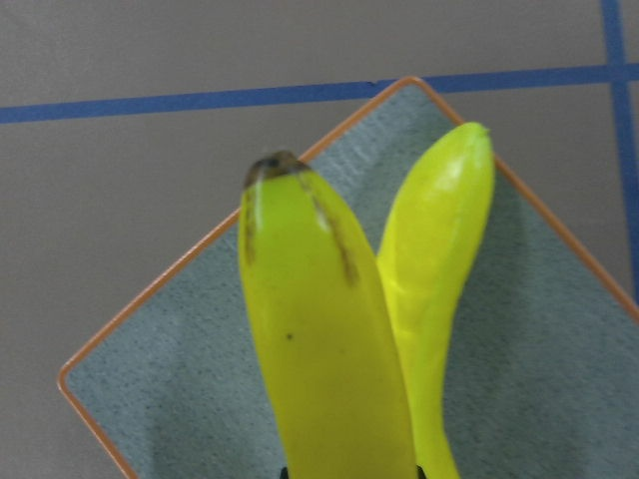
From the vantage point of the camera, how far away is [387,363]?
0.11m

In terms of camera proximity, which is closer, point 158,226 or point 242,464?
point 242,464

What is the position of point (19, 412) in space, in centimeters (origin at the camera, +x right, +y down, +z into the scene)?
(-17.6, 10.0, 27.0)

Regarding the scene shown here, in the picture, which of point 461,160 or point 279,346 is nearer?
point 279,346

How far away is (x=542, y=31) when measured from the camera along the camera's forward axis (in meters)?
0.26

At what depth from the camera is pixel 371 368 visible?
10.7cm

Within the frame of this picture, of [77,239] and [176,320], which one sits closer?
[176,320]

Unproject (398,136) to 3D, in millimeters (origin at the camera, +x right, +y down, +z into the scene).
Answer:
(35, -46, 203)

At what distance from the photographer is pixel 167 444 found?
0.674ft

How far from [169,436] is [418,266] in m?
0.13

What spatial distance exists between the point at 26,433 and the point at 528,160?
0.33 meters

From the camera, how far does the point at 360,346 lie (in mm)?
107

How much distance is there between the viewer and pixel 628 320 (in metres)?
0.19

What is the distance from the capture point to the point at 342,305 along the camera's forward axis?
107 millimetres

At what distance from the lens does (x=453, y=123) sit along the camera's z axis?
200 mm

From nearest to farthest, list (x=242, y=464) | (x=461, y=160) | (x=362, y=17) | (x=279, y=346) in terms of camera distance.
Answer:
(x=279, y=346)
(x=461, y=160)
(x=242, y=464)
(x=362, y=17)

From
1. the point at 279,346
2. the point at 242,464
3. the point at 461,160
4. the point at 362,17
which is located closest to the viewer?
the point at 279,346

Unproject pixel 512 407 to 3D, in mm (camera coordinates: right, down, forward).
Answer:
(86, 74, 207)

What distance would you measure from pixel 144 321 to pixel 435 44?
8.48 inches

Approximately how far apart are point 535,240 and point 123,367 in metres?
0.19

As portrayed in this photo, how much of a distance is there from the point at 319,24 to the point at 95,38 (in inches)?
5.38

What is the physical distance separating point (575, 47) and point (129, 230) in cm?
27.5

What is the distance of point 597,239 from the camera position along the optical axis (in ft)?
0.82
